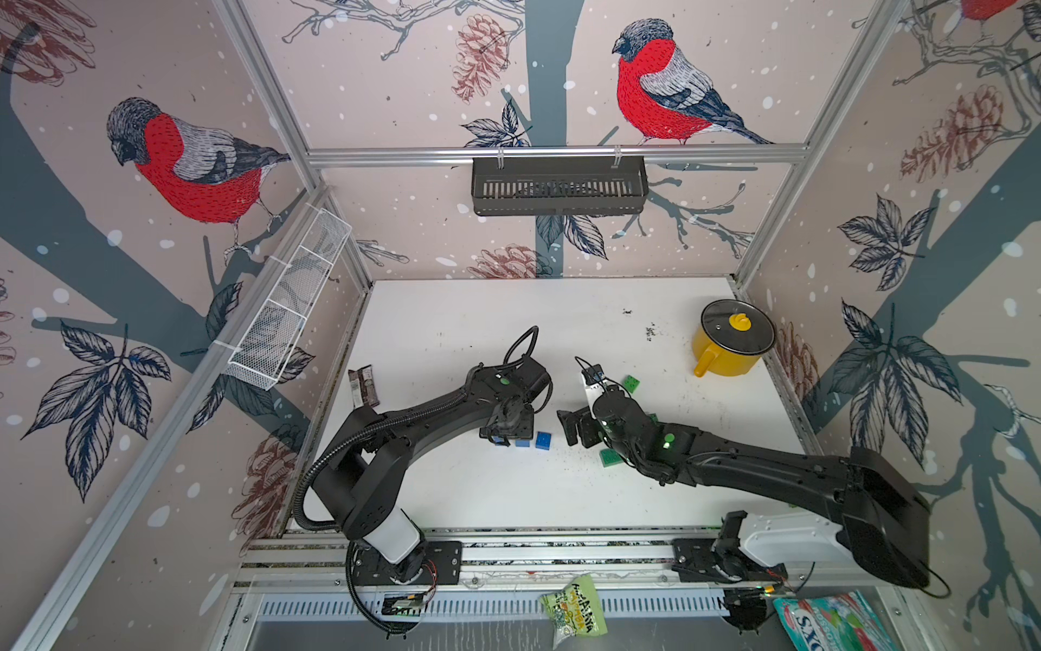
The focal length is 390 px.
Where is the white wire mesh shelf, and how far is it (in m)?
(264, 344), 0.810 m
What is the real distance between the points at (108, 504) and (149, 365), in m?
0.197
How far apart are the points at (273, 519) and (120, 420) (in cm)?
41.4
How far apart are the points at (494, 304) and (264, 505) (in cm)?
71.5
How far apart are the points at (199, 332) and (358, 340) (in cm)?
41.0
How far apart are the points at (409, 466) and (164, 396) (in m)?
0.415
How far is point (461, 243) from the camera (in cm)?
117.4
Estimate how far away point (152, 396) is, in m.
0.591
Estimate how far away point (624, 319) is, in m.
1.144
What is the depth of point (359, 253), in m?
1.189
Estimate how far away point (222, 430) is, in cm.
73.1
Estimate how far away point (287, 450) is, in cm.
89.7
